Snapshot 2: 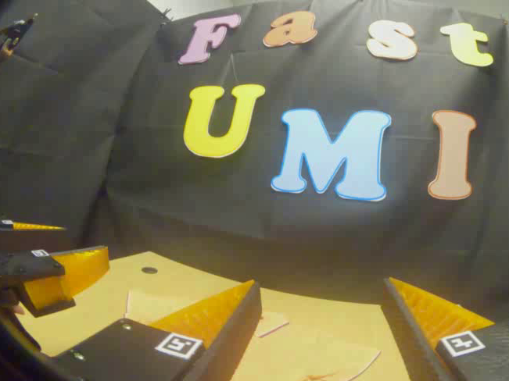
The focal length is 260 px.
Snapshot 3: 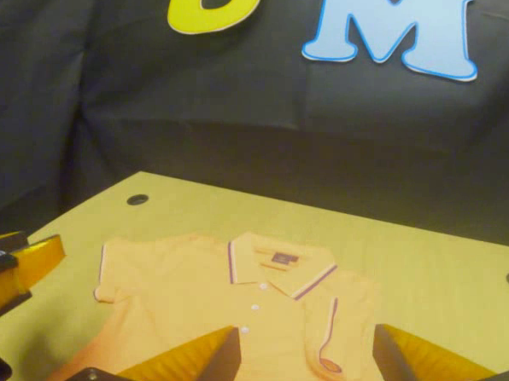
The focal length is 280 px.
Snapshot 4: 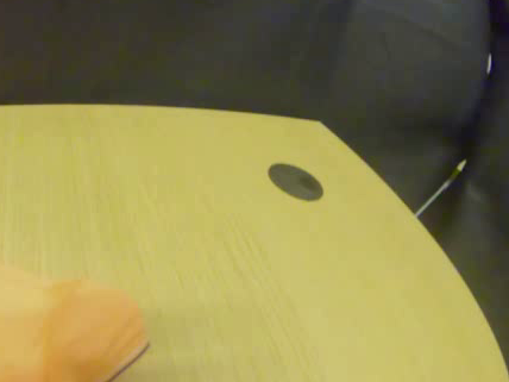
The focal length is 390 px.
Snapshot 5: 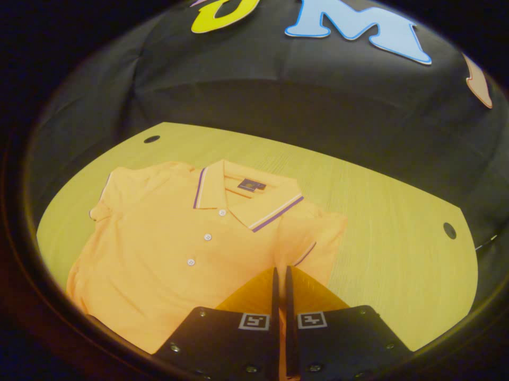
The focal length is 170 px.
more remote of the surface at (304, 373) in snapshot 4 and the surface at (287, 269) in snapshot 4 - the surface at (287, 269) in snapshot 4
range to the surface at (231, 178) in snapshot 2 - 0.826 m
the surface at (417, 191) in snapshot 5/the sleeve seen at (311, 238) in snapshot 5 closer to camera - the sleeve seen at (311, 238) in snapshot 5
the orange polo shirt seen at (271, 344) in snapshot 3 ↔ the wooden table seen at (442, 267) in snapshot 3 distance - 0.335 m
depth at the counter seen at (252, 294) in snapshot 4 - 0.216 m
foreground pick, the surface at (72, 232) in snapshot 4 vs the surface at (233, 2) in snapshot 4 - the surface at (72, 232) in snapshot 4
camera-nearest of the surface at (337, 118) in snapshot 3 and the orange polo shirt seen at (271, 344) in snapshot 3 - the orange polo shirt seen at (271, 344) in snapshot 3
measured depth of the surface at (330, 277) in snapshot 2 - 0.684 m
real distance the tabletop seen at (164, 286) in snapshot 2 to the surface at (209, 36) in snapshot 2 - 1.193 m
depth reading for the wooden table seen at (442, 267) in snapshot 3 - 0.378 m
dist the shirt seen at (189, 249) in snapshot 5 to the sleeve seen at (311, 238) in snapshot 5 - 0.149 m
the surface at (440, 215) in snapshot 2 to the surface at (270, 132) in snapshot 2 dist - 0.608 m
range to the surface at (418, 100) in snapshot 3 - 0.425 m
